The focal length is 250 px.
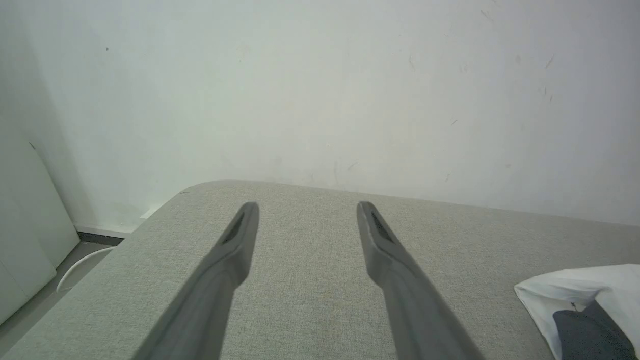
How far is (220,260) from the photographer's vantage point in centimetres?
7.5

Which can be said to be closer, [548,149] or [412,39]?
[412,39]

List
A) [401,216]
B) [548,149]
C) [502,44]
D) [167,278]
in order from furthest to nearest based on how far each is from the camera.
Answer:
[548,149], [502,44], [401,216], [167,278]

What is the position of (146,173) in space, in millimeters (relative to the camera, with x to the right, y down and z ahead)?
(-472, -17, 667)

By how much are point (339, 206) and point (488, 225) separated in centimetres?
22.8

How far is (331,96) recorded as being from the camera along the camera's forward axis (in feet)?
1.729

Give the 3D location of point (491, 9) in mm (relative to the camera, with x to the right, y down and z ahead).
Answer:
(305, -302, 425)

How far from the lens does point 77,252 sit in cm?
74.9

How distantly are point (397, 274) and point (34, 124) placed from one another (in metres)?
0.965

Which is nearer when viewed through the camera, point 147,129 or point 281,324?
point 281,324

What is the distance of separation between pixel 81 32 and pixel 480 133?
0.886m

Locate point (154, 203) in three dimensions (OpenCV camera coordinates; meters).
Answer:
(-0.483, 0.069, 0.717)

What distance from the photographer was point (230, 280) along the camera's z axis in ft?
0.248

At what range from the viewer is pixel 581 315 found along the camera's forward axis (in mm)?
204

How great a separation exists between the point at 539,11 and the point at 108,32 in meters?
0.837

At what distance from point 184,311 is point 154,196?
2.571 ft

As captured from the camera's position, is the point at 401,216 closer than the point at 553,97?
Yes

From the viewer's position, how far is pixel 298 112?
551 mm

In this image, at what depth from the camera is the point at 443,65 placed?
0.479m

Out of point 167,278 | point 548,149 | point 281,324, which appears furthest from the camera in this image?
point 548,149

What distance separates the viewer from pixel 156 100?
0.559 metres

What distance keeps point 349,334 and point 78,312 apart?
0.257 meters

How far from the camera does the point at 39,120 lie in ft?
1.979
